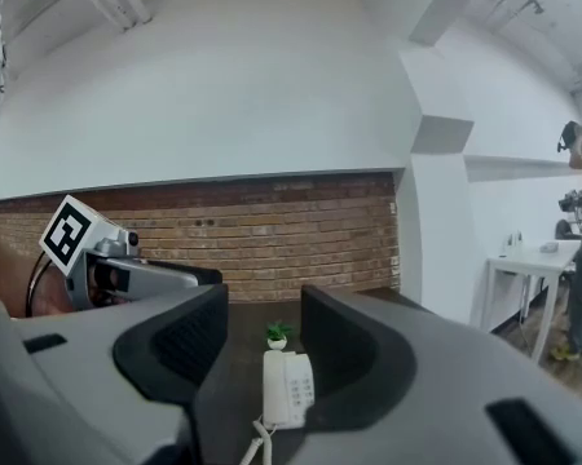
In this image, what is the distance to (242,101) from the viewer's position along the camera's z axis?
835 millimetres

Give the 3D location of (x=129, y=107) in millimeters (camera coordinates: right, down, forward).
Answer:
(-947, -704, 761)

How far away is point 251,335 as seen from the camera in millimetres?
737

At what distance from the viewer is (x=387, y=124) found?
0.922 m

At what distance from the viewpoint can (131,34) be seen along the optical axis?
686mm

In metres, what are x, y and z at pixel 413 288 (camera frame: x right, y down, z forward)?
(0.664, 0.323, 1.010)

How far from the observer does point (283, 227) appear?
1.047 metres

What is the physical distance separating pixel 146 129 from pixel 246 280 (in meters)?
1.007

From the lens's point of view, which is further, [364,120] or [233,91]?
[364,120]

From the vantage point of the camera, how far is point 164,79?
0.770 meters

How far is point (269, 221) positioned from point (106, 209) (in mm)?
1063

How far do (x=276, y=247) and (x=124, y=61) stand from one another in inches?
64.57

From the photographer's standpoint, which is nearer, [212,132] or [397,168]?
[212,132]

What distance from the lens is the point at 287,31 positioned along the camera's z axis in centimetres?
82.4

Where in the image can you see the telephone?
[287,386]

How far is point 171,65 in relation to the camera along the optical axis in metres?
0.765

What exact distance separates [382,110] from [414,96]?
212 millimetres
